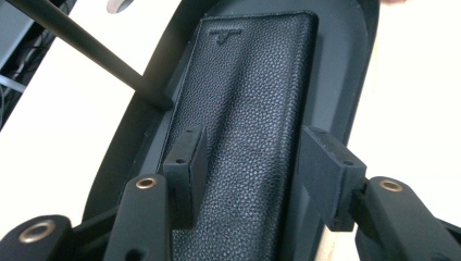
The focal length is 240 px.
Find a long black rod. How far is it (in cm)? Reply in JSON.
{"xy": [47, 14], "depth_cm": 11.7}
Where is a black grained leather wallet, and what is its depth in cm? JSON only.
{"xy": [243, 95], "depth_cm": 16.5}
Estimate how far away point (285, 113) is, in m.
0.153
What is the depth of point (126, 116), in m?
0.181
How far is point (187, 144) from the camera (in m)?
0.087
